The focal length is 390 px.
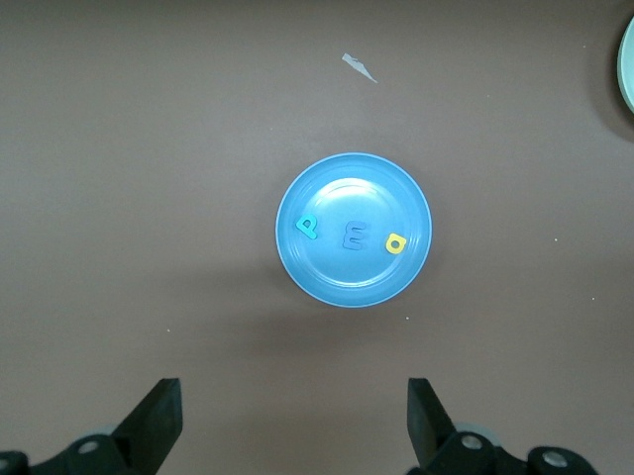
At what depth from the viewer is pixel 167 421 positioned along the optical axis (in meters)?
0.137

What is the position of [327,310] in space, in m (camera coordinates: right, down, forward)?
(0.010, 0.093, 0.523)

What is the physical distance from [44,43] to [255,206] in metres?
0.328

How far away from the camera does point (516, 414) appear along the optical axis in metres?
0.549

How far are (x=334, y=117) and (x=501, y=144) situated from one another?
22.4 cm

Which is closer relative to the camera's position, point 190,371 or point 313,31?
point 313,31

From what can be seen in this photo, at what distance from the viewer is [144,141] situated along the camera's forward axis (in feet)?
1.609

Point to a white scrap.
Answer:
(359, 67)

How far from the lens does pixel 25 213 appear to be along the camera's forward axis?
0.497m

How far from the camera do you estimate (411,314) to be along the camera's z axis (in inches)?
20.77

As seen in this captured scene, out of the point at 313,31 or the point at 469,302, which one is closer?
the point at 313,31

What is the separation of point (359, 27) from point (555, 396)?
577 mm

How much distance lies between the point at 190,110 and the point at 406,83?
0.279m

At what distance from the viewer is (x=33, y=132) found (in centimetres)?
48.5

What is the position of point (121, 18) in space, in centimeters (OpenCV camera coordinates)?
(-24.7, -27.8, 47.2)

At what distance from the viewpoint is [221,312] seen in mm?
519

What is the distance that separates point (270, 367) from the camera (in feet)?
1.740
